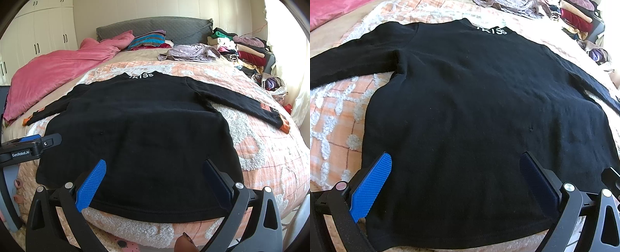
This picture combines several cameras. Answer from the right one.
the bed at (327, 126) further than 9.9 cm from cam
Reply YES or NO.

YES

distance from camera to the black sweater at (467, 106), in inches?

7.0 in

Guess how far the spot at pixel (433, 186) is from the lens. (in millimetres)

140 mm

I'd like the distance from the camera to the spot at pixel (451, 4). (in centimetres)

48.3 cm

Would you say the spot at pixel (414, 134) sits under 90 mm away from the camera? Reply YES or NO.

NO

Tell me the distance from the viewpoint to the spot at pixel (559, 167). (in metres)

0.177 m

